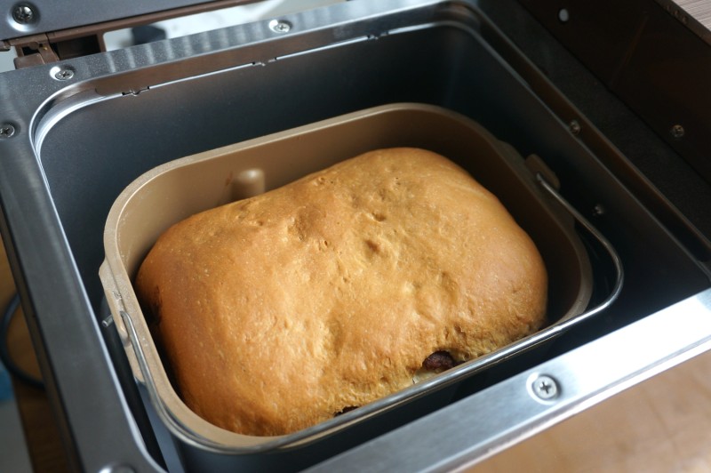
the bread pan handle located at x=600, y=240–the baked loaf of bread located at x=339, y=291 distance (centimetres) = 10.6
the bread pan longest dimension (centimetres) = 19.7
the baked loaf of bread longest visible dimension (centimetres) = 15.2
